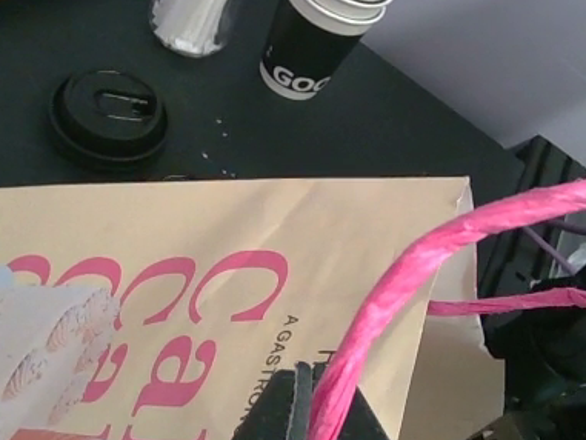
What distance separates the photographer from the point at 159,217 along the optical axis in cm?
19.2

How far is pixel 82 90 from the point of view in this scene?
1.420 ft

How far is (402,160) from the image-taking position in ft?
1.872

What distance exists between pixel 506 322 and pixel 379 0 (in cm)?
27.6

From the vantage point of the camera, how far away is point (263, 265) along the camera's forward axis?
0.167 meters

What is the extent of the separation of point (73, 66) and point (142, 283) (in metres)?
0.356

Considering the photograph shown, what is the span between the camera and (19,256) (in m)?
0.209

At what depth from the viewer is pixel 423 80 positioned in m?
0.706

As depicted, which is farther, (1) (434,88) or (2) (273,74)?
(1) (434,88)

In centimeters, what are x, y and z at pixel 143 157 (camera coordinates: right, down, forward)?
(-10.9, -4.6, 44.2)

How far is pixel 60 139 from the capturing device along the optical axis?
425mm

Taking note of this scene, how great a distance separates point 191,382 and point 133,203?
0.069m

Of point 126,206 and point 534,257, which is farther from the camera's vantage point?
point 534,257

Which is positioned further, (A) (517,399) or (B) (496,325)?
(B) (496,325)

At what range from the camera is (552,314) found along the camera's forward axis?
1.308 ft

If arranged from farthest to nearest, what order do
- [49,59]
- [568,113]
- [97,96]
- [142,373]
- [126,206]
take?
[568,113] → [49,59] → [97,96] → [126,206] → [142,373]

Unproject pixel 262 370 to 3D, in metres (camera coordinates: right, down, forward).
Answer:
(-0.007, 0.037, 0.150)

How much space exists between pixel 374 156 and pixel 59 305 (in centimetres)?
40.9

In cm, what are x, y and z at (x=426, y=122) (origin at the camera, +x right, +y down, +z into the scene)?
(13.9, -10.1, 61.8)

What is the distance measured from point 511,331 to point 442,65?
357mm

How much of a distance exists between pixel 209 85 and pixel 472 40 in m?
0.305

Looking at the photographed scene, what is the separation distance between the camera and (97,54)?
1.628 ft

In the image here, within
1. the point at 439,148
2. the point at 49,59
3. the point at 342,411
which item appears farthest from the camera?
the point at 439,148
